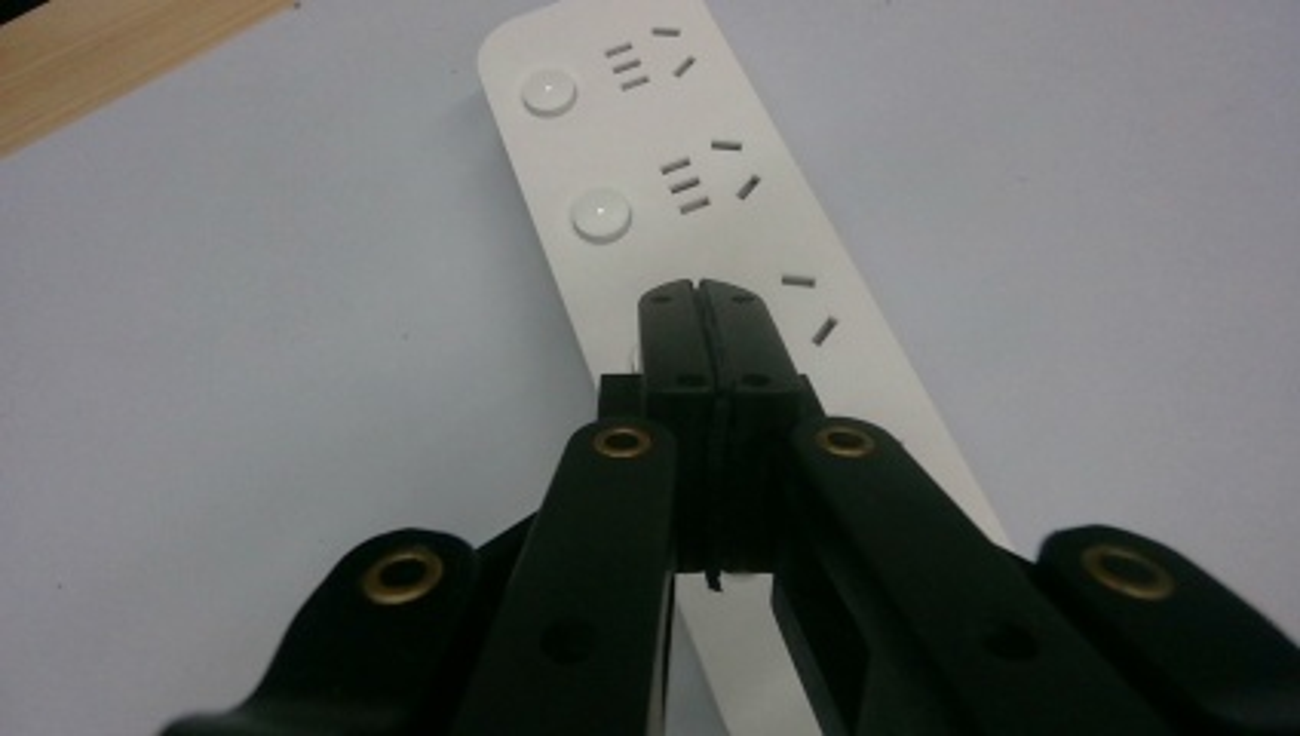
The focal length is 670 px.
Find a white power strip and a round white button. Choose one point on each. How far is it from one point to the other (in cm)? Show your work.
White power strip: at (669, 197), depth: about 17.0 cm
Round white button: at (602, 207), depth: about 16.8 cm
Difference across the image: about 1.7 cm
Depth difference = 17.0 - 16.8 = 0.2 cm
Straight-line distance = sqrt(difference across the image^2 + depth difference^2) = sqrt(1.7^2 + 0.2^2) = 1.7 cm
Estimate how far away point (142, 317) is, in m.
0.204
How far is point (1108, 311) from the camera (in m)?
0.182
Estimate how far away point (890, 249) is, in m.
0.193
